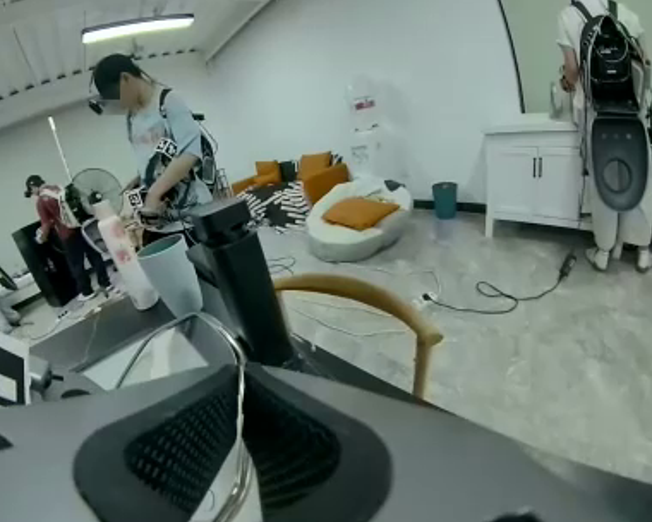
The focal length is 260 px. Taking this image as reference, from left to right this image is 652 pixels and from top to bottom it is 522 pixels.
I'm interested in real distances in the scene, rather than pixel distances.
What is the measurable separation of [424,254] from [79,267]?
3267 mm

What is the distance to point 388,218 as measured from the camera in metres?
1.959

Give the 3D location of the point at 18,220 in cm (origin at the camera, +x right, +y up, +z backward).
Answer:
(-422.0, 51.3, -196.4)

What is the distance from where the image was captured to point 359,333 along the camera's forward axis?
1.377 metres

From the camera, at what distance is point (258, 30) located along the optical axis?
8.518ft

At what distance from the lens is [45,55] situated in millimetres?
1260

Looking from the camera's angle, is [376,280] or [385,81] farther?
[385,81]

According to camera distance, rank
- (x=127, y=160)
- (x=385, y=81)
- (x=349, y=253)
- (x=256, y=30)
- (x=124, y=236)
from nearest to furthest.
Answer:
(x=124, y=236)
(x=349, y=253)
(x=385, y=81)
(x=256, y=30)
(x=127, y=160)

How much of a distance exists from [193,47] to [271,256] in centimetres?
376.2

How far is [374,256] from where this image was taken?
2.024m

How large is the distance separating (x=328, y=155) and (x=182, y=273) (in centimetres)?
293.7

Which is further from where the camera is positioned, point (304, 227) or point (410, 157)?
point (304, 227)

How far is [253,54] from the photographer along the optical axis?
2851mm

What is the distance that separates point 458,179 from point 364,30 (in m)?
1.653

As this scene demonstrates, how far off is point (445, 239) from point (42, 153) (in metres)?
4.975

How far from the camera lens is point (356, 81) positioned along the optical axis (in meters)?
2.158

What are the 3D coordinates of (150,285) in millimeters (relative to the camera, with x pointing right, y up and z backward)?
(-323, -52, -409)

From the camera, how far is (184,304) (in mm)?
361

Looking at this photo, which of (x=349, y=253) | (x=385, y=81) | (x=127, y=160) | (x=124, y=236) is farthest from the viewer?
(x=127, y=160)

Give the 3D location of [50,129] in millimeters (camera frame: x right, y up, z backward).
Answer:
(-3725, 1875, -2026)

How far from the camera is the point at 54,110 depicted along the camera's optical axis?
1.979m

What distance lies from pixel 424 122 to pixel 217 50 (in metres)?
3.281

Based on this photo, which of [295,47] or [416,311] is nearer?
[416,311]
